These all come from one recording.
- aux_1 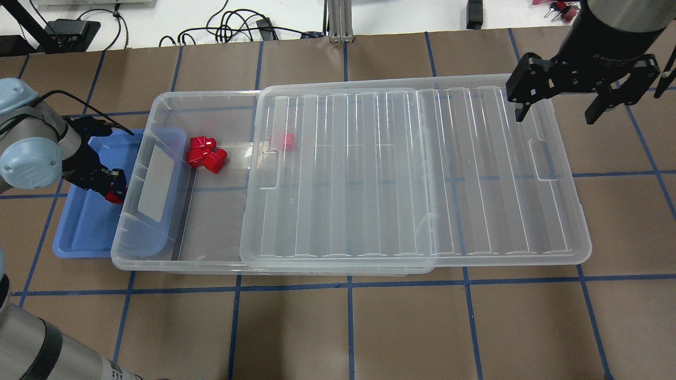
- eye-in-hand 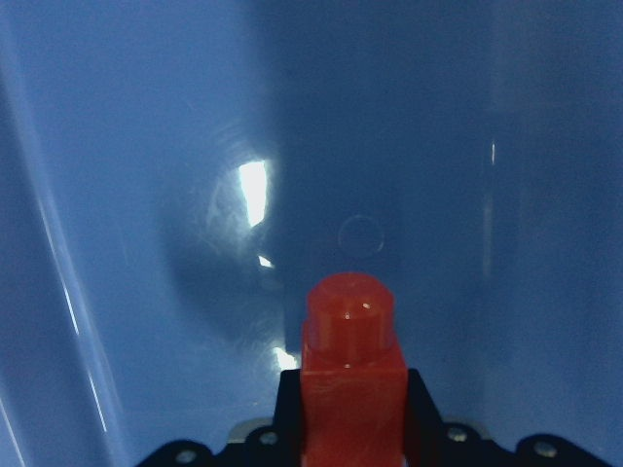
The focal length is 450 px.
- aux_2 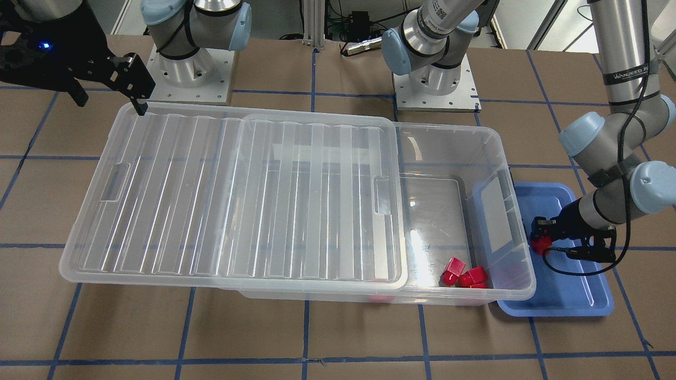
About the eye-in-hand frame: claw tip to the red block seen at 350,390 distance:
33 mm
